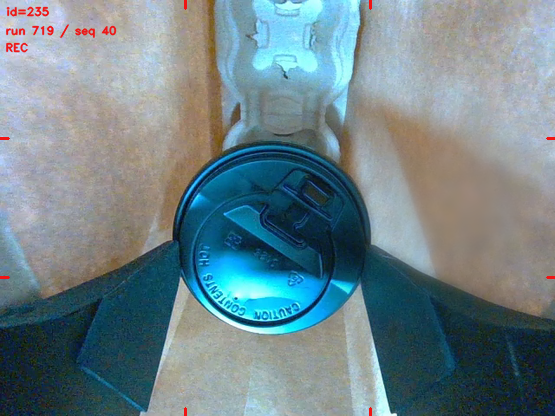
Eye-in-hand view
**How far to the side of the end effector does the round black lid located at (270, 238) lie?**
Right by 0.1 cm

